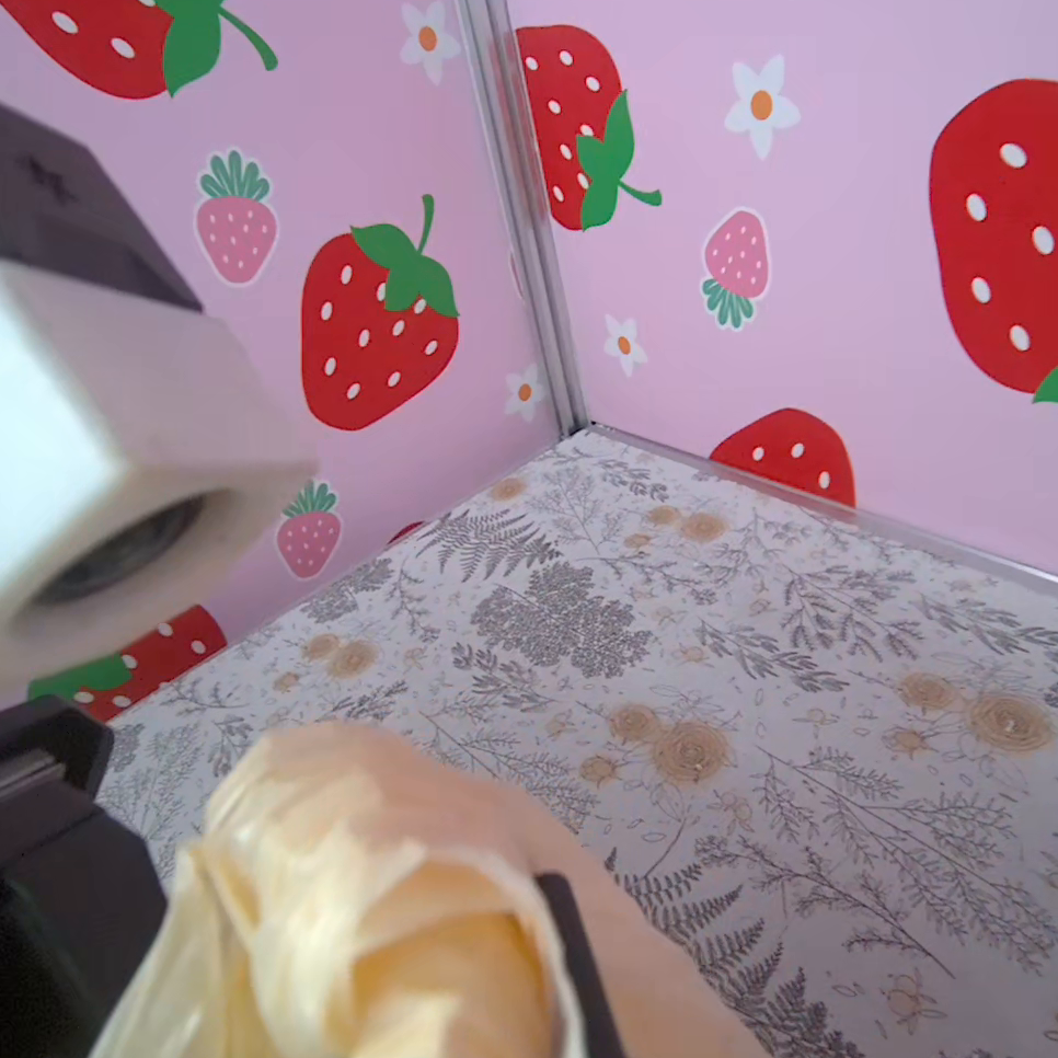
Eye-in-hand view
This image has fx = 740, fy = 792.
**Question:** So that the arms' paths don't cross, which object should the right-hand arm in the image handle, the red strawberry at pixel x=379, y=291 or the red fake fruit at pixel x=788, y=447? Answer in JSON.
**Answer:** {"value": "the red fake fruit"}

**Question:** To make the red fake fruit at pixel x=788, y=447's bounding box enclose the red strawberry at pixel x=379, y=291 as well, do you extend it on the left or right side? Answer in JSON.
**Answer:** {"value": "left"}

